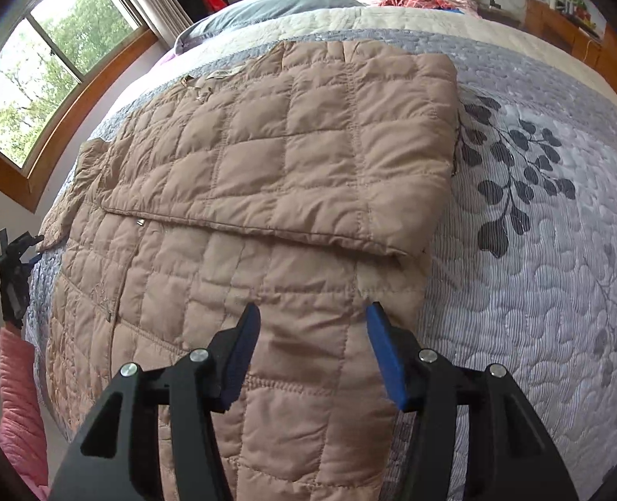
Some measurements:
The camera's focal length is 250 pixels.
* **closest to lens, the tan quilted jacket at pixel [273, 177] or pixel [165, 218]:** the tan quilted jacket at pixel [273, 177]
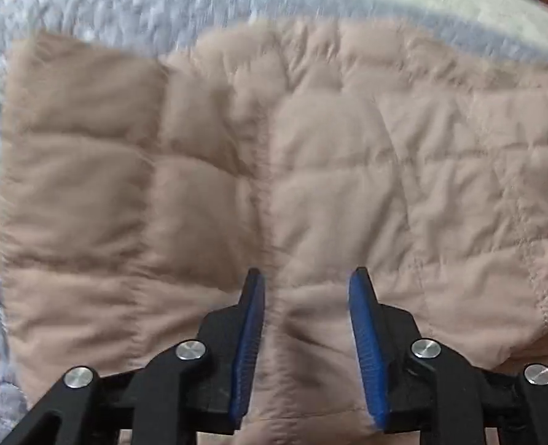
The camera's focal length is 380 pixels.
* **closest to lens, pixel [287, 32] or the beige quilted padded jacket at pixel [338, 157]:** the beige quilted padded jacket at pixel [338, 157]
